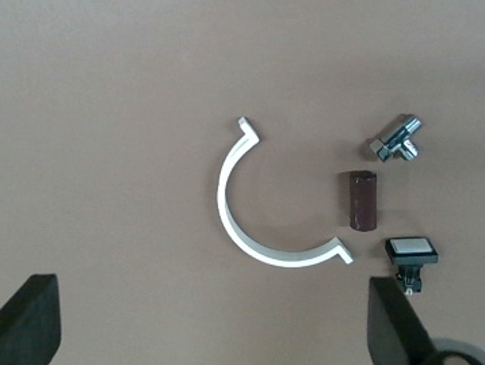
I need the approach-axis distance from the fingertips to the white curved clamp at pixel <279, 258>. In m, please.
0.410 m ahead.
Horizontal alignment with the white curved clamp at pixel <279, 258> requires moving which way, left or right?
The answer is right.
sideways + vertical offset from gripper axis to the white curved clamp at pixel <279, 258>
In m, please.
The gripper should go 0.046 m to the right and 0.142 m down.
